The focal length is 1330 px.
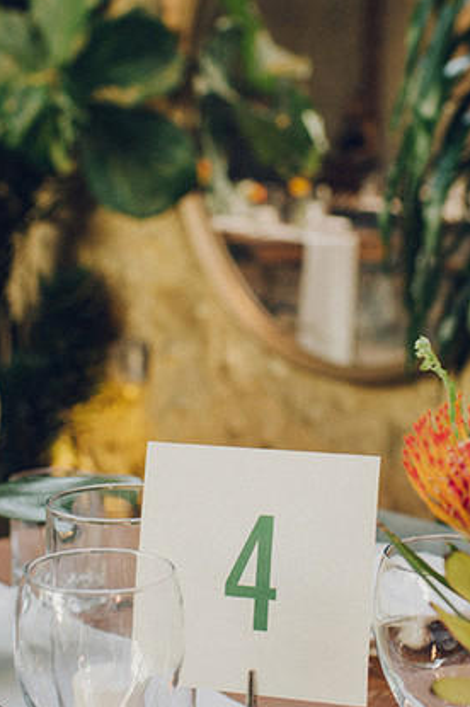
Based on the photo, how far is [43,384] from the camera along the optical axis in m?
4.12

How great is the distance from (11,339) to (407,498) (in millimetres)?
1661

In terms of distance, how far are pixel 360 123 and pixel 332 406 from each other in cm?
75

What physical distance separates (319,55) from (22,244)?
145cm

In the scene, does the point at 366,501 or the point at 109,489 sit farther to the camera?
the point at 109,489

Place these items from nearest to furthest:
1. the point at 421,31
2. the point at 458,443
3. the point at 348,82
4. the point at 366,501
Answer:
1. the point at 458,443
2. the point at 366,501
3. the point at 421,31
4. the point at 348,82

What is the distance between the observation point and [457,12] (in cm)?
218

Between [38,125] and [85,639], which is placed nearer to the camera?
[85,639]

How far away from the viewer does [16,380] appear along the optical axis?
405cm

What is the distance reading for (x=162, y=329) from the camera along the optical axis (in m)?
4.14

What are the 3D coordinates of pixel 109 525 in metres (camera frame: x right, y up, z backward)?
(-0.09, -0.13, -0.99)

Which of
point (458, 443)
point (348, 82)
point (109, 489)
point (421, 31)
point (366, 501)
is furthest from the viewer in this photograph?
point (348, 82)

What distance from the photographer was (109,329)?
14.2 feet

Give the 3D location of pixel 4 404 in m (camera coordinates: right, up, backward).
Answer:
(-0.71, -0.16, -4.09)

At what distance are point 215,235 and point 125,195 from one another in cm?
29

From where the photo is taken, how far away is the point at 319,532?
881 millimetres

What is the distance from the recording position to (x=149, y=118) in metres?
3.87

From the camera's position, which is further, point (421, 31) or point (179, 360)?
point (179, 360)

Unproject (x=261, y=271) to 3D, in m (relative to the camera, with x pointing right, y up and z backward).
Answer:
(0.08, 0.23, -3.79)

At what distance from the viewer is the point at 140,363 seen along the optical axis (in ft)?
13.8

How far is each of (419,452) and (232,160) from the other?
3.27 m

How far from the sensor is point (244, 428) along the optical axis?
12.7 feet

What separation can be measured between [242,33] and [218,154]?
35 centimetres
